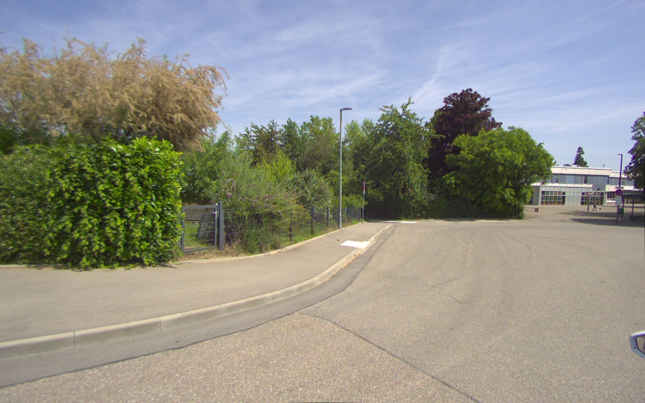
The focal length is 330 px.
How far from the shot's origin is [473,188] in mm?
34017

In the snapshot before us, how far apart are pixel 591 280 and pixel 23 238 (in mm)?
10397

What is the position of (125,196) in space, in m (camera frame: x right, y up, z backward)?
(-3.57, 0.13, -5.93)

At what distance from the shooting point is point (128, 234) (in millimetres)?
6088

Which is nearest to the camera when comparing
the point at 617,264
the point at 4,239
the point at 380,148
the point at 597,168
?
the point at 4,239

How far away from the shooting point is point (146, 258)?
20.4 feet

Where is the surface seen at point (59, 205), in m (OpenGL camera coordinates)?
(-4.52, -0.03, -5.64)

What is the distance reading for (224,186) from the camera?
8.77m

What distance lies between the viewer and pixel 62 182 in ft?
17.1

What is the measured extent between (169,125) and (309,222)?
773cm

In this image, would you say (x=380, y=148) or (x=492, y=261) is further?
(x=380, y=148)

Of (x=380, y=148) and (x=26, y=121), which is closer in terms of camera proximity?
(x=26, y=121)

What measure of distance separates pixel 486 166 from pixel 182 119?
101 ft

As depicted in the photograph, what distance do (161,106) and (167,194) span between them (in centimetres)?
165

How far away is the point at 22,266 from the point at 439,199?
33.2 metres

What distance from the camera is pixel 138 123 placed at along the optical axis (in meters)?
7.11

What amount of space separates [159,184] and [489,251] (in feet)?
31.3

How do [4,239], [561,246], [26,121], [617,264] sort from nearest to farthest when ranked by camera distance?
[4,239], [26,121], [617,264], [561,246]

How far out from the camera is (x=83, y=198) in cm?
566

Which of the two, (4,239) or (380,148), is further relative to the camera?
(380,148)

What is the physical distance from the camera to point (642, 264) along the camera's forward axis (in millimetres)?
8290

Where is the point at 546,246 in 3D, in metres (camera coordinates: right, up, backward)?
(7.84, -1.44, -11.71)

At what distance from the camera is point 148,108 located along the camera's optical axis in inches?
251
